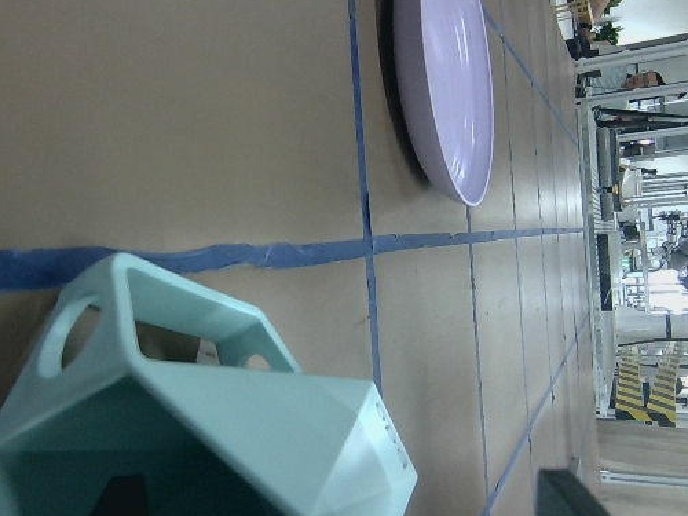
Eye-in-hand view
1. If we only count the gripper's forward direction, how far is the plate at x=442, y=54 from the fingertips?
0.352 m.
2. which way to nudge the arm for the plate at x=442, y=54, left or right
Right.
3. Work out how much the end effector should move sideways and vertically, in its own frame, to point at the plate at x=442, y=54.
Right 0.103 m / up 0.174 m.
